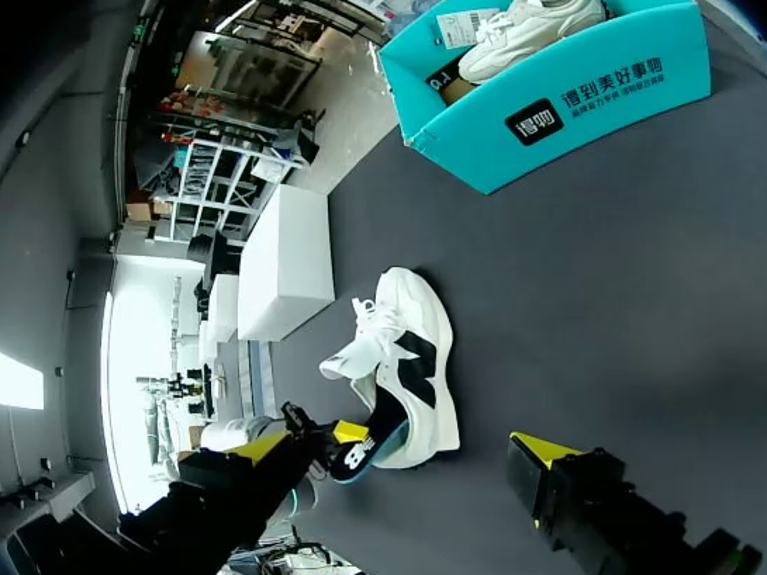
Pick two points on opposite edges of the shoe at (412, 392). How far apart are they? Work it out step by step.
Physical span ≈ 24.1 cm
Edges: (362, 302), (445, 451)
Span in pixels = √((445 − 362)² + (451 − 302)²) = 171 px
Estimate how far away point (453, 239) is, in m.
0.416
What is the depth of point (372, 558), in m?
0.533
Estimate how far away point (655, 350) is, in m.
0.218
